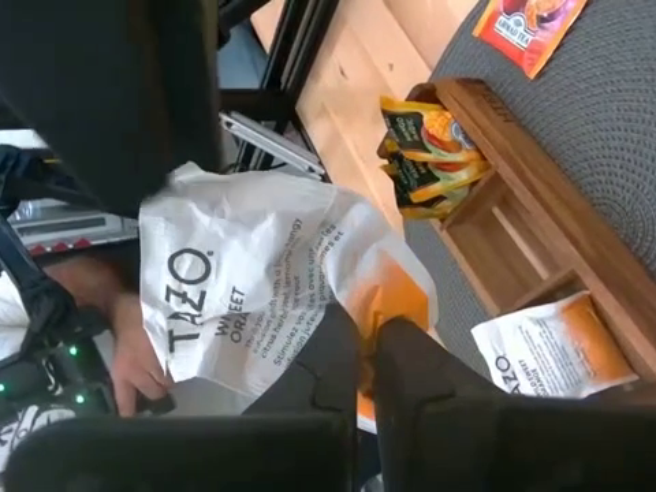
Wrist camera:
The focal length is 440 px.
[request] How far does the camera sit from the white-and-orange tea sachet at <276, 308>?
[reply] 0.109 meters
[request] The spot at pixel <604, 226> or the spot at pixel <167, 142>, farther from camera?
[reply] the spot at pixel <604, 226>
[request] How far back from the lens is the spot at pixel <507, 248>?
[reply] 0.337 meters
[request] Which is nearest the camera out of the spot at pixel <555, 30> and the spot at pixel <163, 440>?
[reply] the spot at pixel <163, 440>
[request] Camera distance of the spot at pixel <525, 388>?
[reply] 0.284 meters
[request] What is the distance between the spot at pixel <167, 142> and the white-and-orange tea sachet at <276, 308>, measured point to point?
[reply] 0.050 meters
[request] Estimate depth: the spot at pixel <271, 438>.
[reply] 0.034 meters
